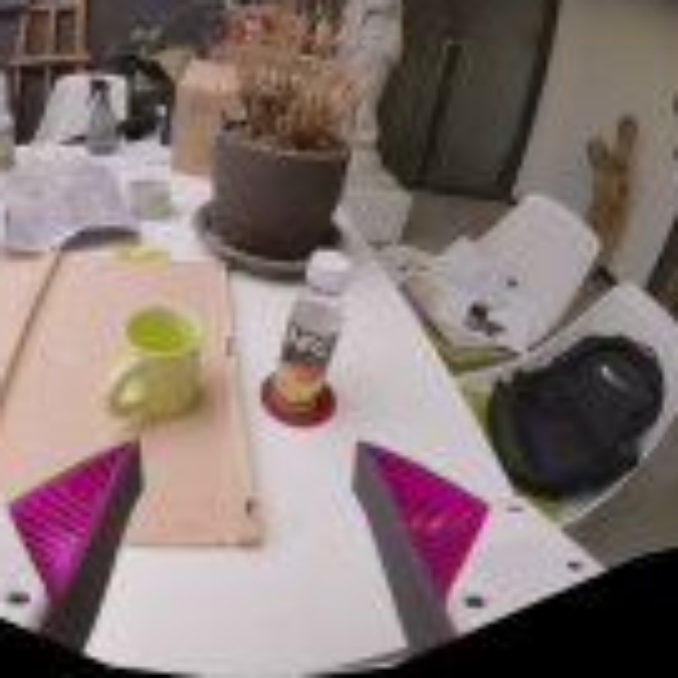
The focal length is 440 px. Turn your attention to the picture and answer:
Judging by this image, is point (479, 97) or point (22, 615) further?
point (479, 97)

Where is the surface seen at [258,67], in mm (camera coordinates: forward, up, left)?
(606, 438, 115)

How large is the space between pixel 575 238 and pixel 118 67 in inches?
97.24

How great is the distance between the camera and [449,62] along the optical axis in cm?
291.6

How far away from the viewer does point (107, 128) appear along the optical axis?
902 millimetres

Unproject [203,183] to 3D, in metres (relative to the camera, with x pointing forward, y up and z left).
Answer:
(0.922, 0.354, 0.303)

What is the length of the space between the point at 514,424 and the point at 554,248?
0.660m

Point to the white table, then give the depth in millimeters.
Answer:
(243, 554), 353 millimeters

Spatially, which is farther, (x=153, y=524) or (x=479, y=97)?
(x=479, y=97)

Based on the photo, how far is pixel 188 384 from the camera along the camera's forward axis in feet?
1.398

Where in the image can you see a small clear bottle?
[308,333]

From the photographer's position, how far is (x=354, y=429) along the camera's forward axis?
0.504 meters

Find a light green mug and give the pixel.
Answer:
[158,364]

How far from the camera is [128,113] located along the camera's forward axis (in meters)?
1.622

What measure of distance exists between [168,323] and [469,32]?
3.594 m

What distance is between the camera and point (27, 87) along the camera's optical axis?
5.841 ft

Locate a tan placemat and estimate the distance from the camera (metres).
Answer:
[2,369], 0.385 metres

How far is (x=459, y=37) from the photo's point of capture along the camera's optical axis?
278.0 cm

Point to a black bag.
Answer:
(580, 414)

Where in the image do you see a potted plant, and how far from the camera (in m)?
(283,188), 0.616 m

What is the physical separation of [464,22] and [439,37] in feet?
1.034

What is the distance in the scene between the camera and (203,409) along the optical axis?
18.19 inches

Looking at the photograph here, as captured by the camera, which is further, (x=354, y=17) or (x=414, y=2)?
(x=414, y=2)
